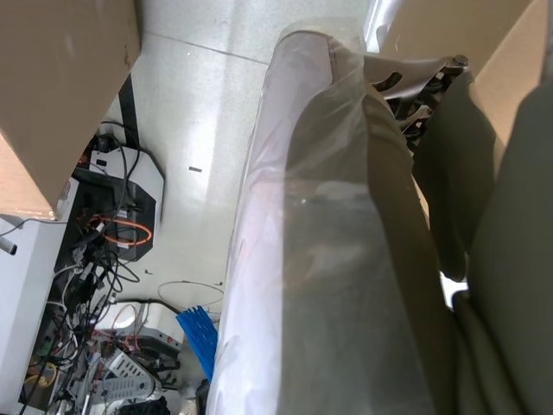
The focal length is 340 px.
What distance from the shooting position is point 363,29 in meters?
0.643

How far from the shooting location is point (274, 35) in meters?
0.654
